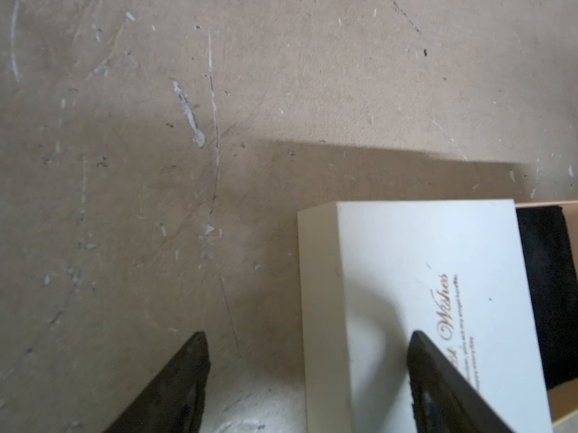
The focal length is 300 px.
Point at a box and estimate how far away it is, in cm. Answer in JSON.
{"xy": [407, 266], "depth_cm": 10.2}
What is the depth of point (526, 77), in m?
0.220
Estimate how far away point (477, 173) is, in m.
0.179
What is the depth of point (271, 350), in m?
0.114
